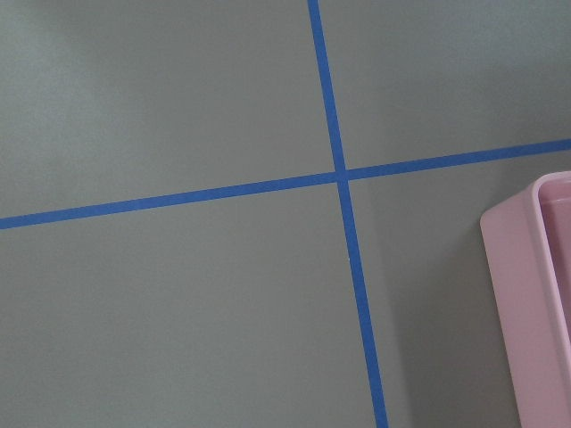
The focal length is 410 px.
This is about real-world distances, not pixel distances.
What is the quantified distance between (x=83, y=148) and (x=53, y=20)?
0.14 m

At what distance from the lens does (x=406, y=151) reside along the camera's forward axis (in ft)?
1.25

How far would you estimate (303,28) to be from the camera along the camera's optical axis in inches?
15.76

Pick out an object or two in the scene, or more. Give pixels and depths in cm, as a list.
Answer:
- bin (534, 293): 28.8 cm

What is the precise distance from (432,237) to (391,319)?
81 millimetres

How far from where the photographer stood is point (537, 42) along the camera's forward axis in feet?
1.29

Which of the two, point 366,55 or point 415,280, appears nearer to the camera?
point 415,280

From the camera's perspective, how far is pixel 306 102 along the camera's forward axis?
0.39 meters

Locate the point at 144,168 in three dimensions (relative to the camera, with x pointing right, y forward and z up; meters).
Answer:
(-0.130, 0.383, 0.045)

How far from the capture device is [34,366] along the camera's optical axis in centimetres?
36.0

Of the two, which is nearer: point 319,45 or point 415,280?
point 415,280

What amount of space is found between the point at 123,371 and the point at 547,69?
0.47 m

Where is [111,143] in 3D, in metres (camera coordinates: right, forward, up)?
(-0.163, 0.387, 0.069)

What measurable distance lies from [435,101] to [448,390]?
0.26m

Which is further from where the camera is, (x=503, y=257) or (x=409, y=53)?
(x=409, y=53)

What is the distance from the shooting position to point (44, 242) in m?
0.38

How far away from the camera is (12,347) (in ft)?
1.19

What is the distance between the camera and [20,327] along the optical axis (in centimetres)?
36.5
